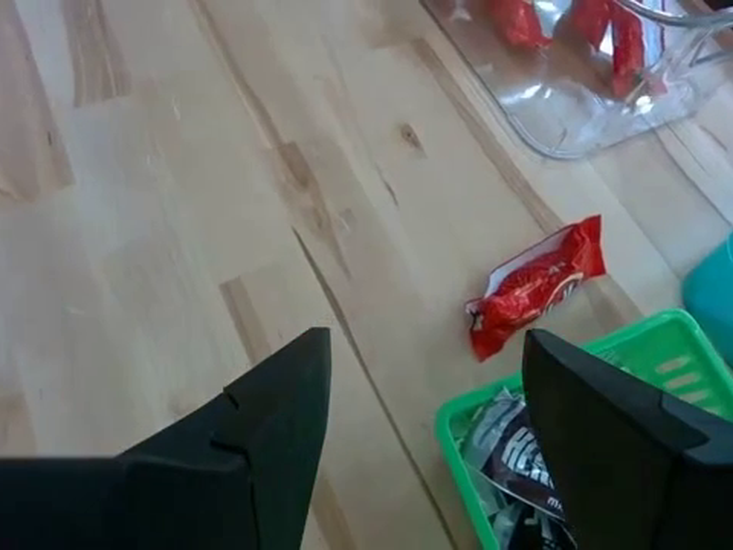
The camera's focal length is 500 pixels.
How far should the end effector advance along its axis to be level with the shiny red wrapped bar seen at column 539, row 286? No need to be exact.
5 in
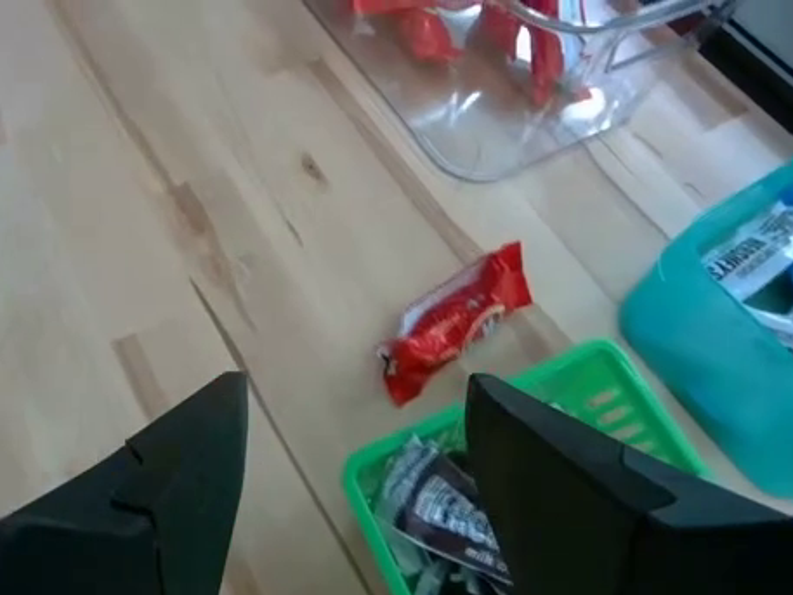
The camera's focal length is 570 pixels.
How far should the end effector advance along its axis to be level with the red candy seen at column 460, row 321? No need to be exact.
5 in
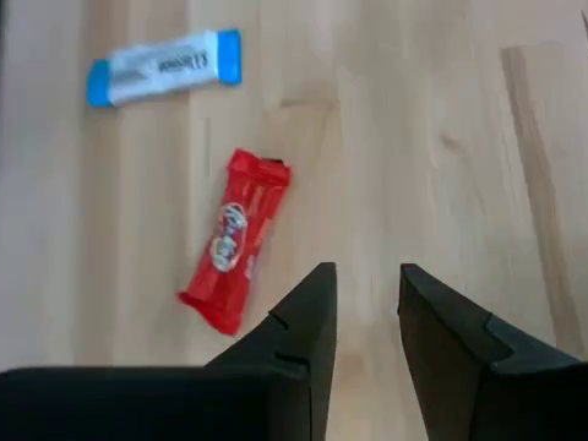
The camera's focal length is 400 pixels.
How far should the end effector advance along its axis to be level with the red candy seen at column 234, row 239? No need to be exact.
3 in
